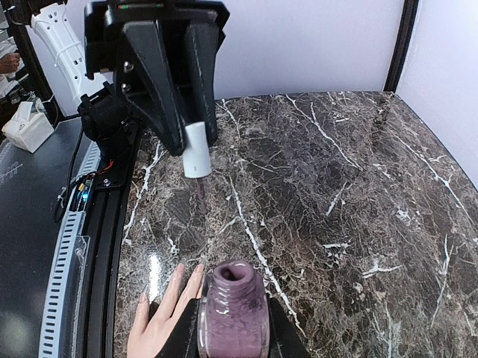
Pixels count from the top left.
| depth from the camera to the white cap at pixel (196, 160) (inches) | 6 |
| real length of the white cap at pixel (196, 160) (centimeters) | 3 |
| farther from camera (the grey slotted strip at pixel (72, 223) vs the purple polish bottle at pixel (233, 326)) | grey slotted strip |
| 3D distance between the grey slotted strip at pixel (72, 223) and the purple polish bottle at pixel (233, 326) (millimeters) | 428 |
